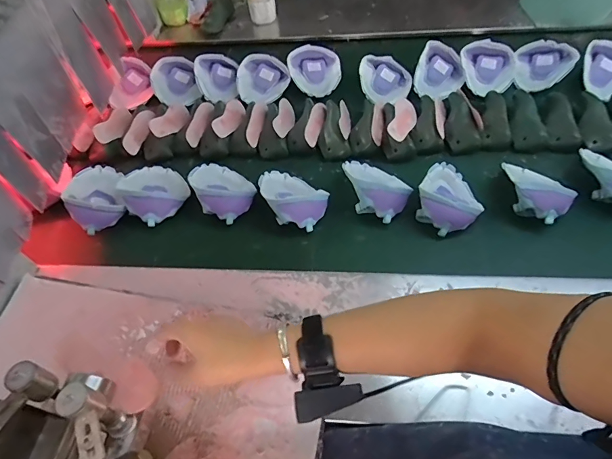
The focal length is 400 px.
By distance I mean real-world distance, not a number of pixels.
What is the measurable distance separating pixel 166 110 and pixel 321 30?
1.940 ft

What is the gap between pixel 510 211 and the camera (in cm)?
79.9

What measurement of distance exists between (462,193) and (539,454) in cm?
52.3

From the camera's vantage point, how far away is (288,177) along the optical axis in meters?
0.886

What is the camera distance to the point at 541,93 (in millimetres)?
1080

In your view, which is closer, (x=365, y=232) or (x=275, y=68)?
(x=365, y=232)

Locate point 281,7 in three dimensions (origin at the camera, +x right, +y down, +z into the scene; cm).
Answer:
(-8.9, -80.2, 145.5)

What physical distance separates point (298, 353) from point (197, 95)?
2.900 ft

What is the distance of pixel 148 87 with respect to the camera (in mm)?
1140

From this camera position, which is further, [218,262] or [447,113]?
[447,113]

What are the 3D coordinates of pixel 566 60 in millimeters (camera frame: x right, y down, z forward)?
(710, -461, 1097)

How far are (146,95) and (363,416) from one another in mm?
1009

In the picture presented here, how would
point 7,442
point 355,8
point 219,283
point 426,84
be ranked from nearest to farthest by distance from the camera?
point 7,442 → point 219,283 → point 426,84 → point 355,8

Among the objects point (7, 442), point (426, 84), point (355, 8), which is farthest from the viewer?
point (355, 8)

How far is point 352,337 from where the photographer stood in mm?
415

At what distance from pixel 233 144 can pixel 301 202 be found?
0.283 meters

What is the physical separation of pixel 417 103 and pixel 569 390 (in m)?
0.838

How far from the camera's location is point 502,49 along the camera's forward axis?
1.051 m

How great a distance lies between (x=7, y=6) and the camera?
2.318ft

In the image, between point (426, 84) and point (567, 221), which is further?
point (426, 84)

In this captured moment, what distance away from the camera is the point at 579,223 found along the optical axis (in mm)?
761

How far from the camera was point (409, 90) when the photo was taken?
1050 mm

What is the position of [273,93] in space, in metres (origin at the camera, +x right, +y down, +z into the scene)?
(-0.086, -0.363, 1.079)
